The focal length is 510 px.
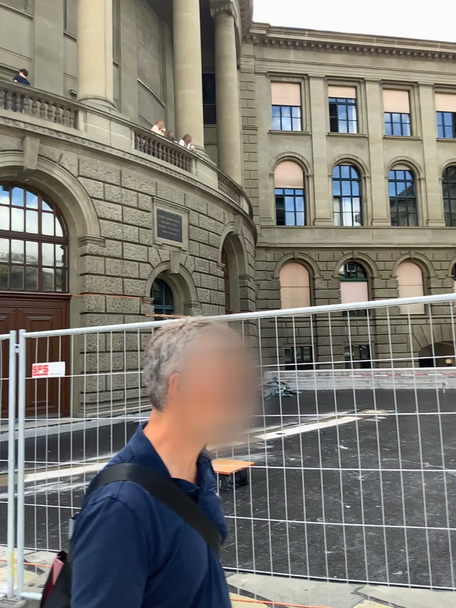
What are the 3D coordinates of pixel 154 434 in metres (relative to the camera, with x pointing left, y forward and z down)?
(0.16, 1.09, 0.29)

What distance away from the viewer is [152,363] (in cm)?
109

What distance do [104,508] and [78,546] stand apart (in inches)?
3.0

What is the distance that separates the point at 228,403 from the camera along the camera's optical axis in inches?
43.7

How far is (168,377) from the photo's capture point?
3.54 feet

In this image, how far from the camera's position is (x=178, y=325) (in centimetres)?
112

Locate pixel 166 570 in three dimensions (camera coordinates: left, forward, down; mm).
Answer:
(123, 992, 525)

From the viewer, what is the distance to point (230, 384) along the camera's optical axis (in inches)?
44.4

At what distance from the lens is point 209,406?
109 centimetres

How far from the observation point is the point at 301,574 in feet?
12.3

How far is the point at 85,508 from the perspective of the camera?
0.94 meters

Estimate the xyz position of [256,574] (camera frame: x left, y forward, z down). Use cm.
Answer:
(-21, 386, 208)

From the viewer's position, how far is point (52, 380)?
3531 mm

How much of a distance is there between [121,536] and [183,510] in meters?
0.22
